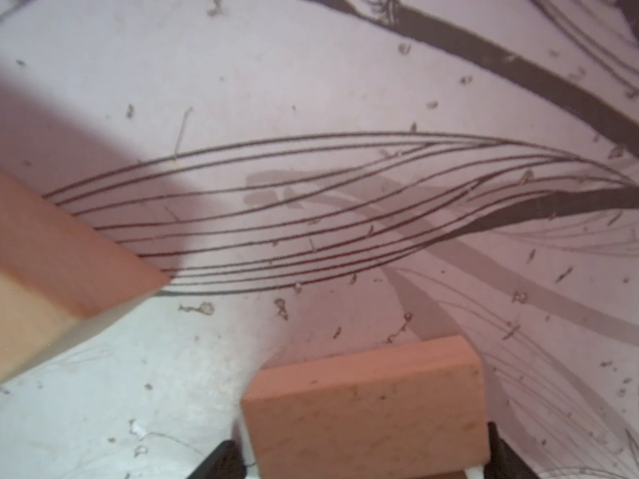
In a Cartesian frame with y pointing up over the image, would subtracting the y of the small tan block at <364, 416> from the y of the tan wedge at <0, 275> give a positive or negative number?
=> positive
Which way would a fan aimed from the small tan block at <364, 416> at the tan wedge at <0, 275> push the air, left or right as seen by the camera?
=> left
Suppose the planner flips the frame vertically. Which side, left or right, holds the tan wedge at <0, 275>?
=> left
